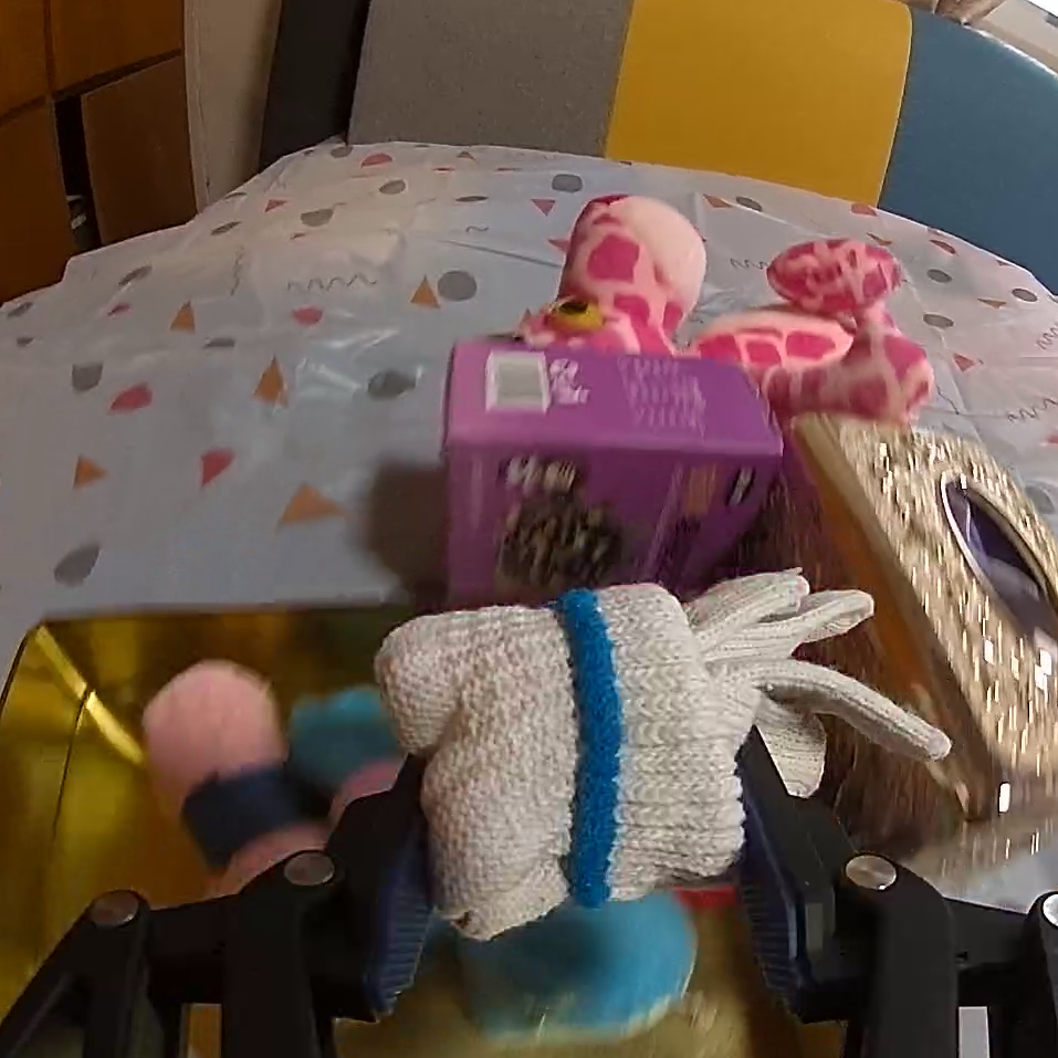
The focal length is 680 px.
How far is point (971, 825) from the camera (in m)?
0.155
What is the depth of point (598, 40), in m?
0.697
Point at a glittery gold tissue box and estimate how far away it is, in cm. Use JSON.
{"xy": [988, 635], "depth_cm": 18.2}
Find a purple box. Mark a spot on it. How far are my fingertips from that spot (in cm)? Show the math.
Where the fingertips would meet: at (585, 737), depth ≈ 13.1 cm
Purple box: at (589, 470), depth ≈ 22.6 cm
Ahead = object depth - fingertip depth = 22.6 - 13.1 = 9.5 cm
Right of the fingertips ≈ 0.1 cm
Down from the fingertips ≈ -6.5 cm
Straight-line distance = sqrt(ahead^2 + right^2 + down^2) = sqrt(9.5^2 + 0.1^2 + (-6.5)^2) = 11.5 cm
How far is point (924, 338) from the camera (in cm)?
54.8
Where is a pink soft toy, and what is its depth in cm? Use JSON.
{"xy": [626, 305], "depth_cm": 30.2}
